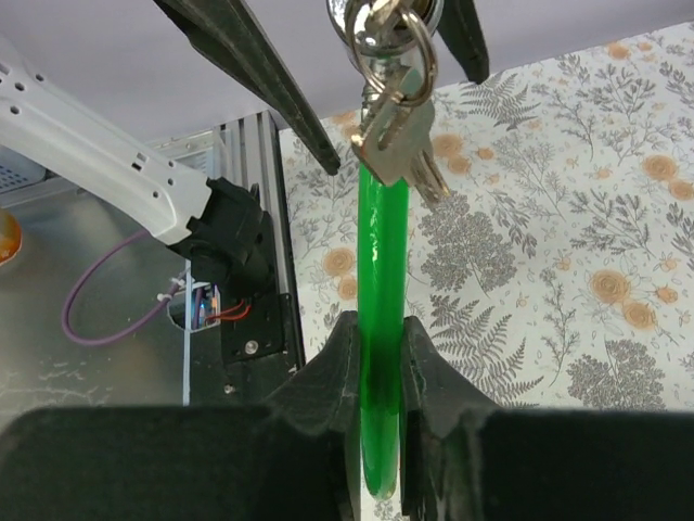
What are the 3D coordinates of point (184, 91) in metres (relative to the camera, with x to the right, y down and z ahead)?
(-0.235, -0.246, 0.706)

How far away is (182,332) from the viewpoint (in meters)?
0.566

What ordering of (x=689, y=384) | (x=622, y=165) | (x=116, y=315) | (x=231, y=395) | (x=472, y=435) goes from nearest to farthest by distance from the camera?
1. (x=472, y=435)
2. (x=689, y=384)
3. (x=231, y=395)
4. (x=622, y=165)
5. (x=116, y=315)

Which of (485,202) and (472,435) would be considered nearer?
(472,435)

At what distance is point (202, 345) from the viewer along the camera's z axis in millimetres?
550

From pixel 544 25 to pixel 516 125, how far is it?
0.200m

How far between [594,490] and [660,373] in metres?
0.490

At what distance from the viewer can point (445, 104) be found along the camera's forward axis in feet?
2.205

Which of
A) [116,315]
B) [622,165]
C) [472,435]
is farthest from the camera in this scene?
[116,315]

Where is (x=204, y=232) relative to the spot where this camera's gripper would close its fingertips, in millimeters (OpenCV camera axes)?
(-143, -46, 301)

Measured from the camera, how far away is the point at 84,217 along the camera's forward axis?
2.341ft

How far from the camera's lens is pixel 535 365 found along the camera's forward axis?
17.78 inches

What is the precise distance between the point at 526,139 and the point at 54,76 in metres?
0.637

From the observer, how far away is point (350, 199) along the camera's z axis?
0.617 meters

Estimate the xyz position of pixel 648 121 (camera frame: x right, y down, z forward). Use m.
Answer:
(0.393, -0.182, 0.576)

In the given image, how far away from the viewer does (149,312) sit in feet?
1.948

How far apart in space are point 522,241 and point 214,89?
0.494 meters

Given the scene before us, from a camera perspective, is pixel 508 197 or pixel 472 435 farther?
pixel 508 197

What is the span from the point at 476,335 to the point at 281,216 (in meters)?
0.300

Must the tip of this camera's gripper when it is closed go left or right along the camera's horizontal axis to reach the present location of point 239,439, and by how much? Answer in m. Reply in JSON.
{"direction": "left", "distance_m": 0.020}

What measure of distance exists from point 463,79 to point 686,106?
11.88 inches

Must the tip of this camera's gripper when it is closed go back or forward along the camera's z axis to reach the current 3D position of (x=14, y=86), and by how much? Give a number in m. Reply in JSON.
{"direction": "forward", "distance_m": 0.209}

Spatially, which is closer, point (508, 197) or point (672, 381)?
point (672, 381)

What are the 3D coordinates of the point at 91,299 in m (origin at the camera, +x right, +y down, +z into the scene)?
(-0.326, 0.049, 0.627)

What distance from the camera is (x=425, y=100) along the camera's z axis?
0.102 m

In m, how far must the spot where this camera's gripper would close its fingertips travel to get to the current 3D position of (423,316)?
0.368

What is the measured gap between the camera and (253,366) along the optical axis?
1.712 feet
